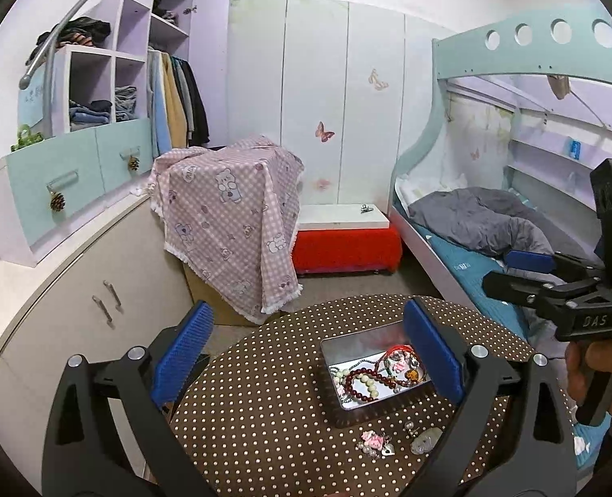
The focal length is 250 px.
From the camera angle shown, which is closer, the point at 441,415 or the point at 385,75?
the point at 441,415

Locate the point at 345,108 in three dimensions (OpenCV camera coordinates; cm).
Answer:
(24.7, -87.3, 137.2)

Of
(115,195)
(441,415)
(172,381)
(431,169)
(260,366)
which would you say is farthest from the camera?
(431,169)

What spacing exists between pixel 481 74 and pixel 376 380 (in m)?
1.42

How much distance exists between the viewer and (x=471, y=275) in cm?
90.6

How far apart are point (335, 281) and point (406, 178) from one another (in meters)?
0.85

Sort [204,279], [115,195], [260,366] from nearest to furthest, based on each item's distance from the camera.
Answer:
[260,366] → [115,195] → [204,279]

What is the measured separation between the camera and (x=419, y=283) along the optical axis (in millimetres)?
1532

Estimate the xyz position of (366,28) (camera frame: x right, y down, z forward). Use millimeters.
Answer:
(387, -1387, 1079)

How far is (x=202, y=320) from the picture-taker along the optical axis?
10.1 centimetres

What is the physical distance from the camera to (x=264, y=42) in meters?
1.12

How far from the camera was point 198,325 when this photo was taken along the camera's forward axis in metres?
0.10

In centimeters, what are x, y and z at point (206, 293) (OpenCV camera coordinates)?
(-47.7, 22.3, 111.6)

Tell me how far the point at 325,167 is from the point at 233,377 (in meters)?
1.48

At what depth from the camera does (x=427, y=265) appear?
3.915 ft

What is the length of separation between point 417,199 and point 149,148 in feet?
4.96

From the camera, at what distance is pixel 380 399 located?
0.20m

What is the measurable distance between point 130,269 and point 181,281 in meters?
0.41

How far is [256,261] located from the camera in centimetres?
98.6

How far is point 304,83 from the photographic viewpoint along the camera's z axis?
4.201 ft

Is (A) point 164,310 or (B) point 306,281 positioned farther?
(B) point 306,281

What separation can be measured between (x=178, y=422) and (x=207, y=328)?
0.23 m

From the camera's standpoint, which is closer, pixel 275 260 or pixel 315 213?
pixel 275 260
